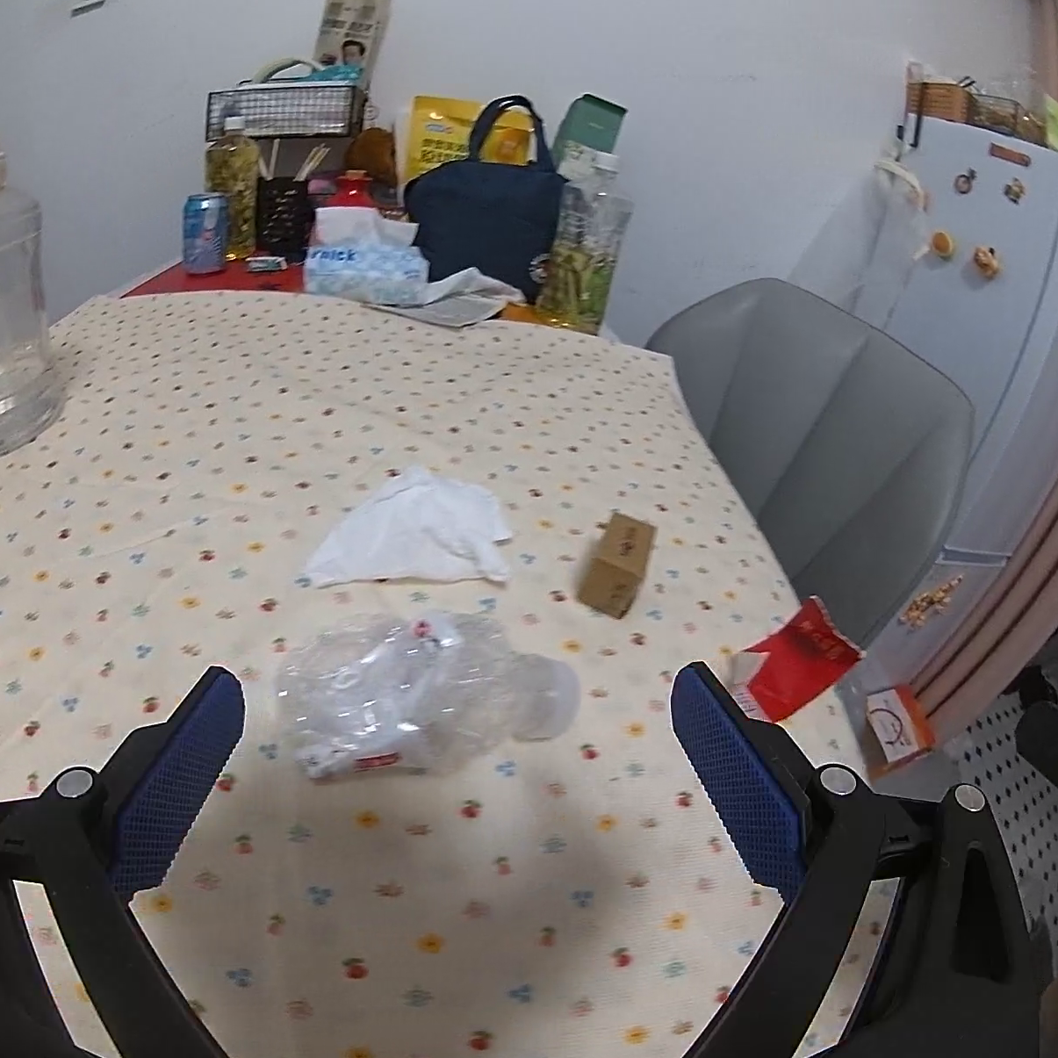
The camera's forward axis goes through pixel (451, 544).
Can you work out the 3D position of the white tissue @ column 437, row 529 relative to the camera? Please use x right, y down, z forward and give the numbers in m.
-0.008, 0.005, 0.270
